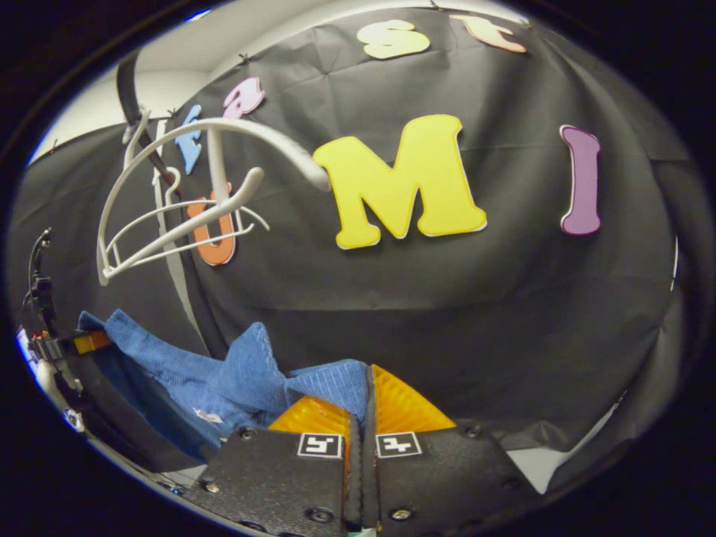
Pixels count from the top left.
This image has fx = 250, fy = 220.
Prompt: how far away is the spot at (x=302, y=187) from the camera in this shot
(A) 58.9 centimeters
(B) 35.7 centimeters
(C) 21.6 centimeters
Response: (A) 58.9 centimeters

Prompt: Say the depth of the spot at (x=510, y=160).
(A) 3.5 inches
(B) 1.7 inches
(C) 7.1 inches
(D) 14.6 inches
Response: (D) 14.6 inches

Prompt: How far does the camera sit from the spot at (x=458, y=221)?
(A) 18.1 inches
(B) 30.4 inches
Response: (A) 18.1 inches

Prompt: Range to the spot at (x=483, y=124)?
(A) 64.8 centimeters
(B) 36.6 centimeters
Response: (B) 36.6 centimeters

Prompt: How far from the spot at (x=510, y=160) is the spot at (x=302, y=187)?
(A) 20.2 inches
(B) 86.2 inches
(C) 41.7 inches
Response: (A) 20.2 inches

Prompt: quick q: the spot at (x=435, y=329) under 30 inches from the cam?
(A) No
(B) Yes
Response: (B) Yes

